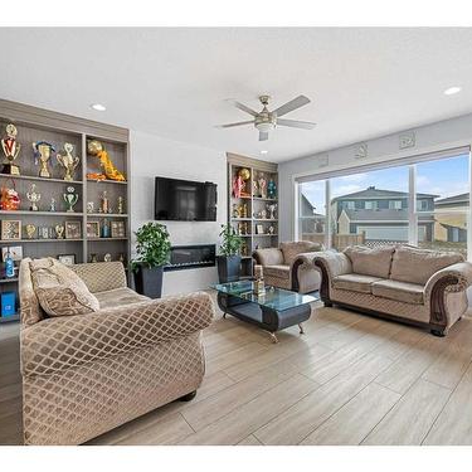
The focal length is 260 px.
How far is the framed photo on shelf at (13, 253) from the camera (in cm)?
318.1
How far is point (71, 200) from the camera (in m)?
3.574
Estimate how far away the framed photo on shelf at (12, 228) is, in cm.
315.6
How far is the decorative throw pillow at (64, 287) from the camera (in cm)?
133.2
